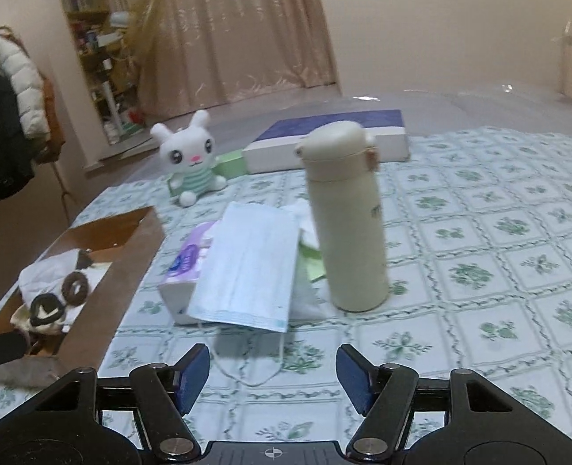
Pick the farther one: the spot at <112, 155> or the spot at <285, 246>.
Of the spot at <112, 155> and the spot at <285, 246>, the one sitting further away is the spot at <112, 155>.
Pick the farther one: the spot at <345, 173> or the spot at <458, 101>.
Of the spot at <345, 173> and the spot at <458, 101>, the one sitting further away is the spot at <458, 101>.
Pick the farther one: the spot at <59, 286> or the spot at <147, 115>.
Of the spot at <59, 286> and the spot at <147, 115>, the one sitting further away is the spot at <147, 115>.
How far does the camera sit from the spot at <367, 97>?
Seen from the camera, the spot at <367, 97> lies at a depth of 1266 mm.
How far from the spot at <345, 173> is the spot at <458, 101>?
The vector from the spot at <458, 101> to the spot at <345, 173> has a length of 1053 mm.
